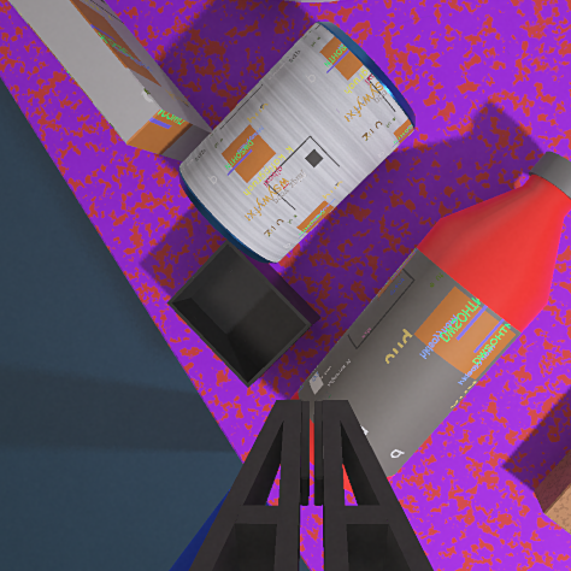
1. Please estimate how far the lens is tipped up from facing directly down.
13 deg
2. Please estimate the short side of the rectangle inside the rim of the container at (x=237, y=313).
2 inches
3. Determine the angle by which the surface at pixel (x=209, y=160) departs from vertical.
59 deg
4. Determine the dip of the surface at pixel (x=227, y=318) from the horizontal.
0 deg
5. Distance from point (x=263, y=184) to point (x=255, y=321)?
4 inches
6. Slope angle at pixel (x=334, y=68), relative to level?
7 deg
